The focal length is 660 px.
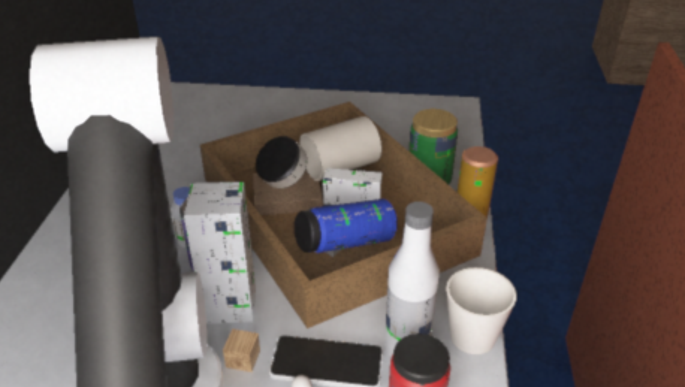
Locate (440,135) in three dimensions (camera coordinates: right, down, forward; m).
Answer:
(0.159, -0.095, 1.083)

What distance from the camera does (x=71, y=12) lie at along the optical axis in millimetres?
1129

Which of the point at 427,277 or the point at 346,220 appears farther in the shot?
the point at 346,220

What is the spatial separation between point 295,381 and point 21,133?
1.898 ft

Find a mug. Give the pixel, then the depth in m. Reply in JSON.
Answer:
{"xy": [341, 147], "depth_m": 1.092}

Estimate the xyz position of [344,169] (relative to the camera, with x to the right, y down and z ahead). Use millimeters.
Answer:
(3, -40, 1117)

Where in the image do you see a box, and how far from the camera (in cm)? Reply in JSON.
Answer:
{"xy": [350, 186], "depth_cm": 105.9}

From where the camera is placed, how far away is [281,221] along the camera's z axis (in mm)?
1081

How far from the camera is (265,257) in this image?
98.0 cm

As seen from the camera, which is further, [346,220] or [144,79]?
[346,220]

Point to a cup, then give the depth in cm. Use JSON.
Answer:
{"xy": [477, 299], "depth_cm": 89.6}

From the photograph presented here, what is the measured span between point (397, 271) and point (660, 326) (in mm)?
673

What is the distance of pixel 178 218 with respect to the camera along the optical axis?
997 mm

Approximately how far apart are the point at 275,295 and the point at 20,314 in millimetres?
362

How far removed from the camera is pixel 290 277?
0.896m

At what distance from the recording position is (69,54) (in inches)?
22.35

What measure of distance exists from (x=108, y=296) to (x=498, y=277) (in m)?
0.514

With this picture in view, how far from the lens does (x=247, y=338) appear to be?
844 millimetres

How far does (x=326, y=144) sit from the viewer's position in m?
1.084
